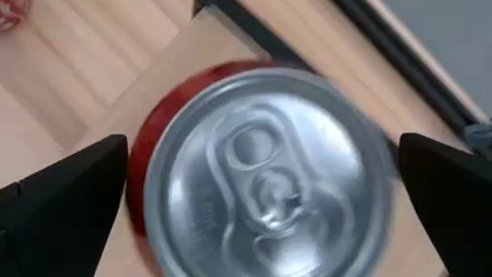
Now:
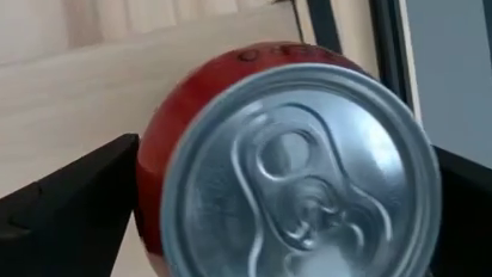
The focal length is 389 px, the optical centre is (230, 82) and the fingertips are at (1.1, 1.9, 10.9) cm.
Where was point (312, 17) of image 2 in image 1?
[226, 12]
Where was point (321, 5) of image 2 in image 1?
out of view
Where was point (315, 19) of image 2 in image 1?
[230, 12]
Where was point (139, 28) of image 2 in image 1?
[110, 97]
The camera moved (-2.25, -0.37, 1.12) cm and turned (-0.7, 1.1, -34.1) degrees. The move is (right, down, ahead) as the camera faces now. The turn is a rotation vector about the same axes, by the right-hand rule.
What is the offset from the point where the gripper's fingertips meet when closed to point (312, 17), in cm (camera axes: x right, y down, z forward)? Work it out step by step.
Same point in image 1: (226, 12)
Lens distortion: small
With the camera's turn undone = (226, 12) rotated by (0.7, -1.1, 34.1) degrees = (260, 15)
Parallax in x = 260 - 312 = -52 px
Pixels from centre = 260 - 230 = 30 px
Depth = (focal length * move right - pixels from centre * move ahead) / parallax = (389 * (-2.25) - 30 * 1.12) / (-52) = (-875.25 - 33.6) / (-52) = -908.85 / (-52) = 17.5 cm
Right of the camera = (x - centre x) * depth / focal length = (312 - 230) * 17.5 / 389 = 3.7 cm
Down from the camera = (y - centre y) * depth / focal length = (17 - 82) * 17.5 / 389 = -2.9 cm
Offset = (right, down, depth) - fingertips = (3.7, -2.9, 17.5) - (1.1, 1.9, 10.9) = (2.6, -4.8, 6.6) cm
Would the fingertips close on that exact spot? no
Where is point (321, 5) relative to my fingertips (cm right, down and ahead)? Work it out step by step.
Same point in image 1: out of view, so can't triangulate
Estimated depth ~ 17.3 cm
Right of the camera = (x - centre x) * depth / focal length = (321 - 230) * 17.3 / 389 = 4.0 cm
Down from the camera = (y - centre y) * depth / focal length = (5 - 82) * 17.3 / 389 = -3.4 cm
Offset = (right, down, depth) - fingertips = (4.0, -3.4, 17.3) - (1.1, 1.9, 10.9) = (2.9, -5.3, 6.4) cm
Would the fingertips close on that exact spot? no
